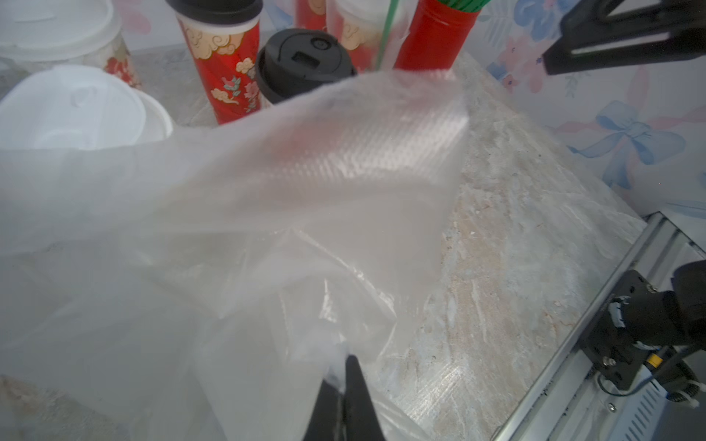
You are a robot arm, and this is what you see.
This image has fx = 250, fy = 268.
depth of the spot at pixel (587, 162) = 57.6 centimeters.
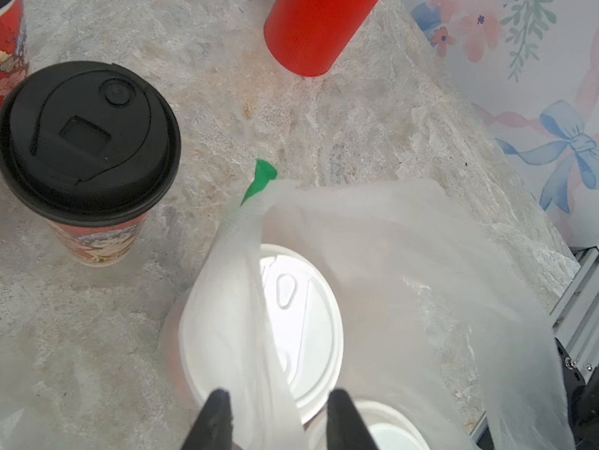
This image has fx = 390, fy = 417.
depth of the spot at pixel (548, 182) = 65.3 centimeters.
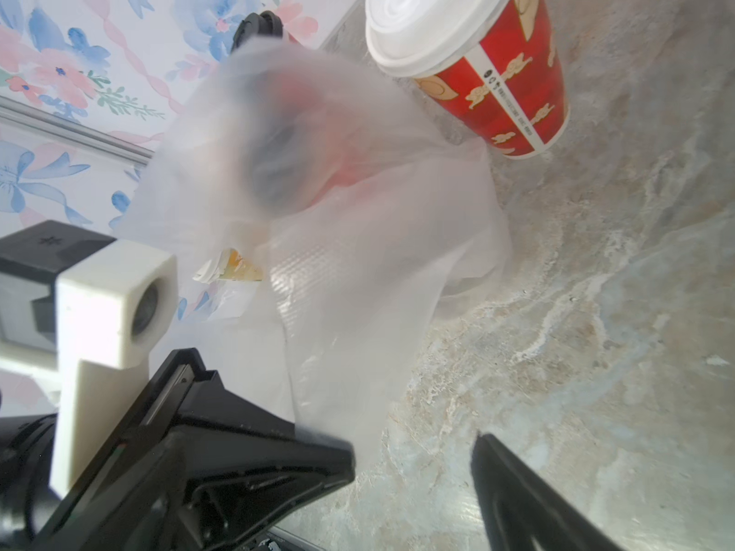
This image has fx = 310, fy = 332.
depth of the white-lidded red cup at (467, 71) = 18.1 centimeters.
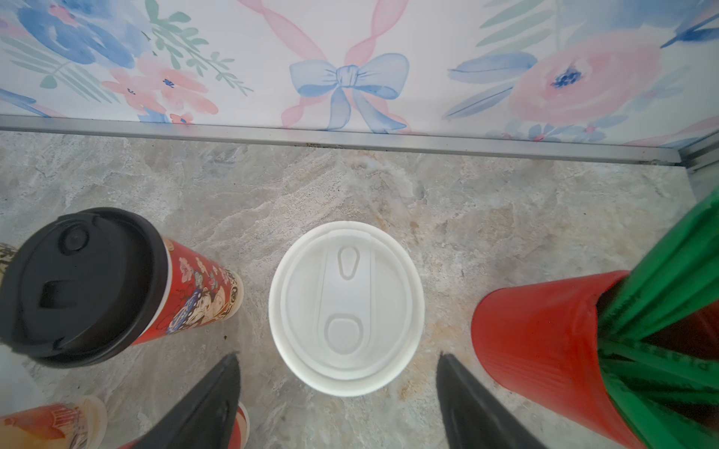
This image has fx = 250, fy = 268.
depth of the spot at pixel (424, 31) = 25.4 centimeters.
